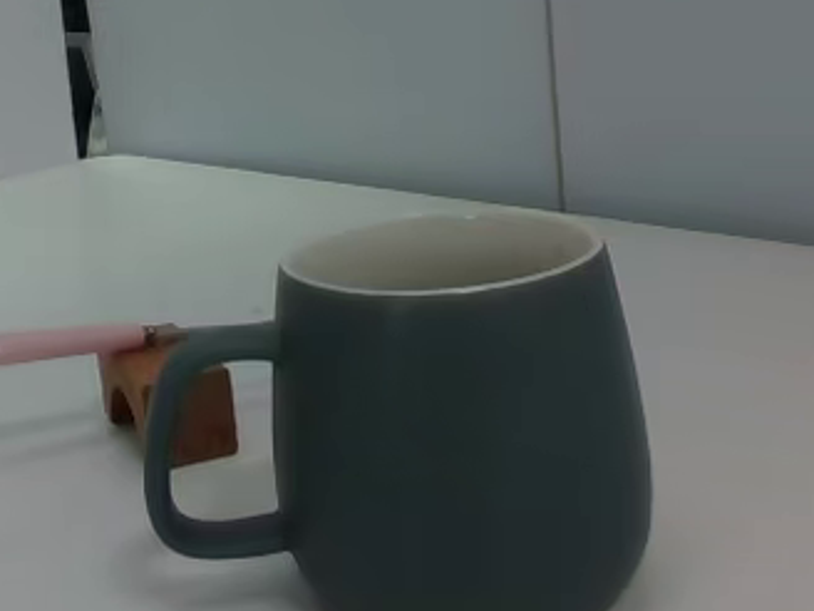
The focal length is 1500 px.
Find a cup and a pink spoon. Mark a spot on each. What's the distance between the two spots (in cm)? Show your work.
Cup: pixel (457, 398), depth ≈ 33.8 cm
Pink spoon: pixel (88, 339), depth ≈ 50.9 cm
Difference across the image ≈ 9.6 cm
Depth difference = 50.9 - 33.8 = 17.1 cm
Straight-line distance = √(difference across the image² + depth difference²) = √(9.6² + 17.1²) = 19.6 cm
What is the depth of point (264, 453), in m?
0.486
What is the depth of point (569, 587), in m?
0.350
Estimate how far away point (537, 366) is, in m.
0.339
